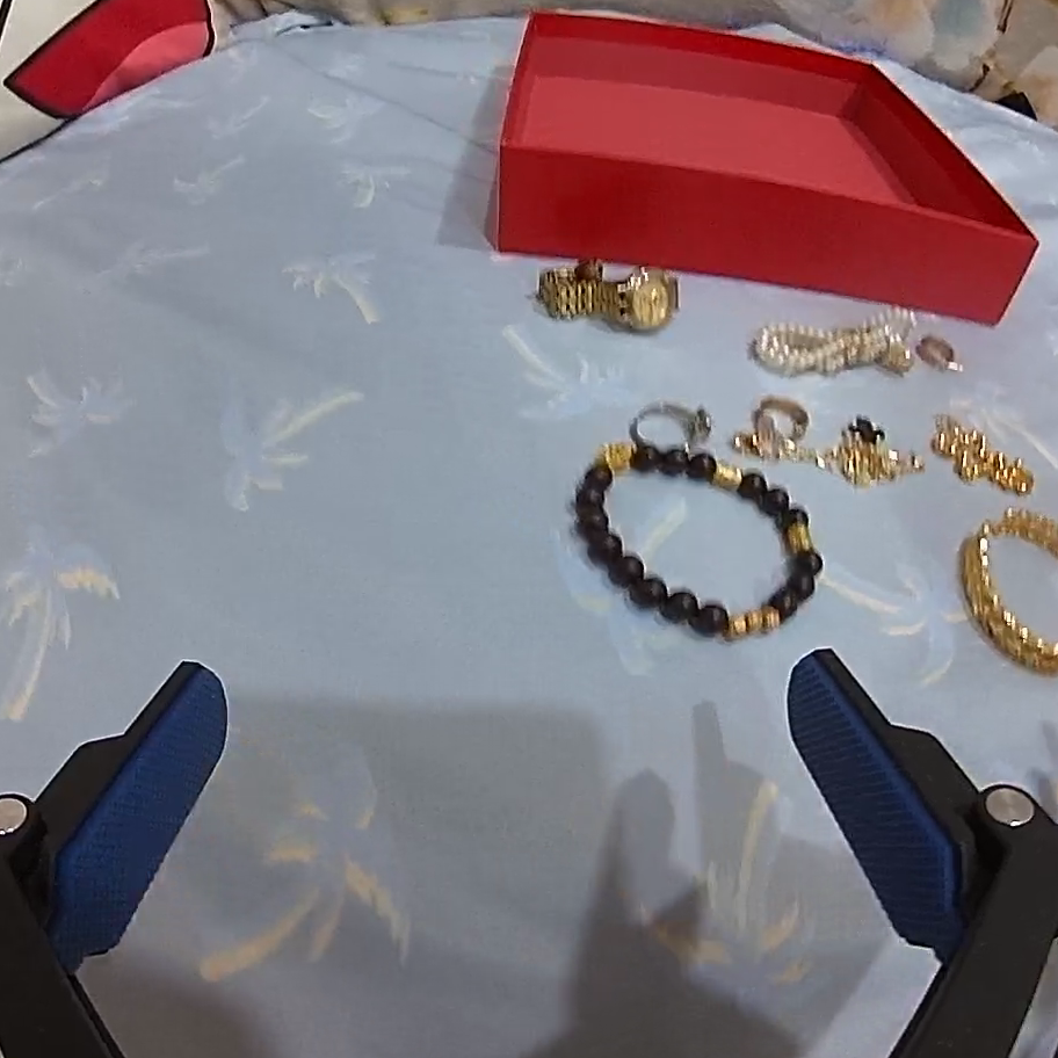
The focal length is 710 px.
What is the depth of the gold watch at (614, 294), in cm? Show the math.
True size ≈ 5.0 cm
Endpoints: (538, 284), (677, 304)
Size in the image = √((677 − 538)² + (304 − 284)²) = 140 px
Depth = focal length × true size / size in the image = 710 × 5.0 / 140 = 25.4 cm
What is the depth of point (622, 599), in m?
0.169
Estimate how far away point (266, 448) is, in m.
0.198
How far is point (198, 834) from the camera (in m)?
0.122
